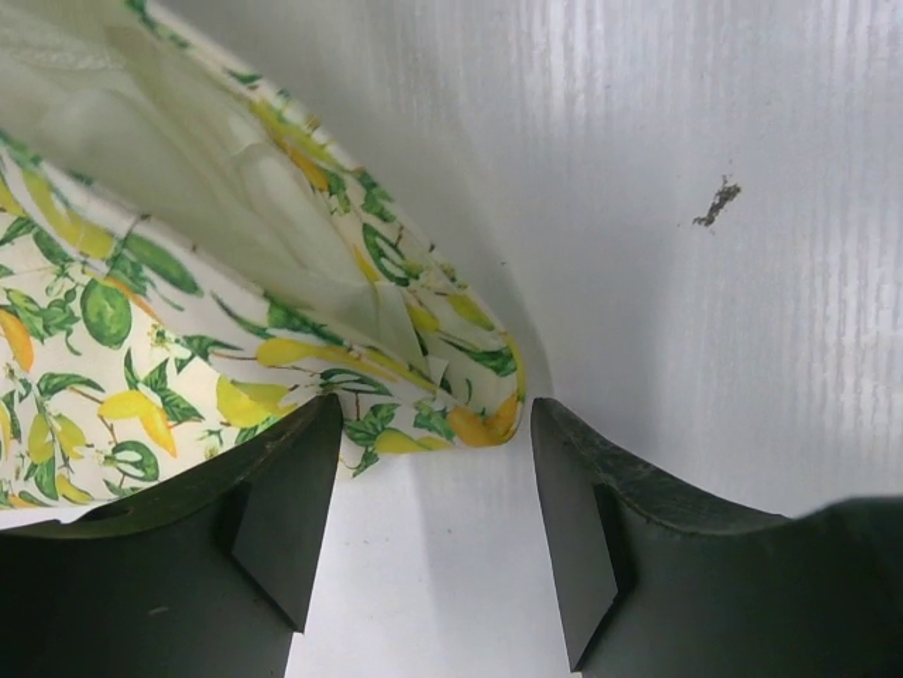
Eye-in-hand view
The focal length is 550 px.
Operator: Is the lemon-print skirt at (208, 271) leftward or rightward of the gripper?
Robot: Pretty sure it's left.
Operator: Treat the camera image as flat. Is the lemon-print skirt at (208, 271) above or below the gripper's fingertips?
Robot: In the camera image, the lemon-print skirt at (208, 271) is above the gripper's fingertips.
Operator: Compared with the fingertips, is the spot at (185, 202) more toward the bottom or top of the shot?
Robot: The spot at (185, 202) is nearer the top of the shot than the fingertips.
